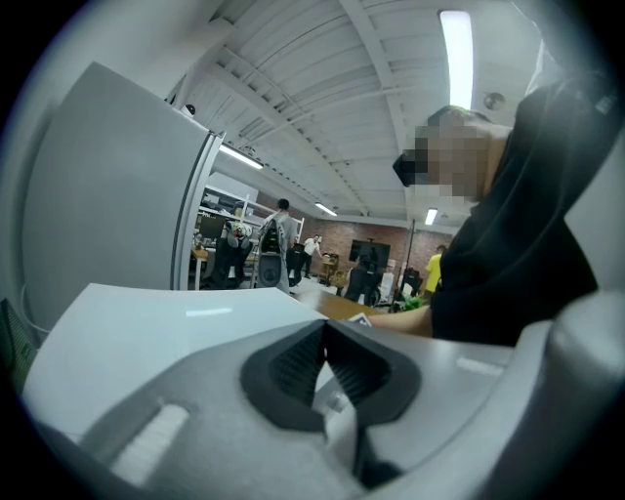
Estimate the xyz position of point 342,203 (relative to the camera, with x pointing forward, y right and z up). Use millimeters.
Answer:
(4348, 776, 1359)

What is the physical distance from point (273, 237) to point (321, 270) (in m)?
3.035

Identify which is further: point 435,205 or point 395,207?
point 395,207

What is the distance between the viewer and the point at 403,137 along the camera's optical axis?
1.434 meters

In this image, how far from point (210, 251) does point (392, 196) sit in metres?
3.871

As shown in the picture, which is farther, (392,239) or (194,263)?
(392,239)

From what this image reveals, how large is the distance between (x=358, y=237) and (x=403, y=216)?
1.552 meters

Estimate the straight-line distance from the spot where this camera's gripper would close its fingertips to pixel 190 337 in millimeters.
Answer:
192

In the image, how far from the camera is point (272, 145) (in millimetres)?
2362

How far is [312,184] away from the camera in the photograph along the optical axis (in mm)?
3732

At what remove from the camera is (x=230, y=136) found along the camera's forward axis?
2125 mm

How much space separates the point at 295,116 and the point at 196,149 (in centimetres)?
198.5

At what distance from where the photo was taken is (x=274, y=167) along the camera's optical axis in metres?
3.215

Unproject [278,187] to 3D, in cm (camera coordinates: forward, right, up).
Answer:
(376.1, -103.0, 163.2)

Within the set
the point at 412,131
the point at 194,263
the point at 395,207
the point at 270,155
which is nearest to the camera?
the point at 412,131

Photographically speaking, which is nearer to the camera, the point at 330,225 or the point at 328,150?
the point at 328,150

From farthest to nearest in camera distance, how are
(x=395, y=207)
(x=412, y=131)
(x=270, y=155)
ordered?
(x=395, y=207) > (x=270, y=155) > (x=412, y=131)

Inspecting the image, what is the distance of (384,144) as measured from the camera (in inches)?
70.50

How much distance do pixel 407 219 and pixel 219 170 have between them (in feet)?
17.042

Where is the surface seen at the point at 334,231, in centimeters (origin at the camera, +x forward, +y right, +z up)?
(465.0, 56.4, 51.6)

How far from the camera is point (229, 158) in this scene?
2.639m

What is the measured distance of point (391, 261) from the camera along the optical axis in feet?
13.574

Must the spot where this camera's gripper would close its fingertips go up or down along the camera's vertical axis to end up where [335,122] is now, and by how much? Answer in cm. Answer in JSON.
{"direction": "up", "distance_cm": 175.6}

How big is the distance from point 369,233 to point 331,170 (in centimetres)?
235.0

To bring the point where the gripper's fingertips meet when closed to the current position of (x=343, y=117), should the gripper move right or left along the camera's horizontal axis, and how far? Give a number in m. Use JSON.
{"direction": "right", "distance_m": 0.333}

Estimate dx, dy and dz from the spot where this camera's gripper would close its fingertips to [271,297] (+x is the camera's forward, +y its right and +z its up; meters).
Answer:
(0.237, -0.119, -0.069)

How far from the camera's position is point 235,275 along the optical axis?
68.42 inches
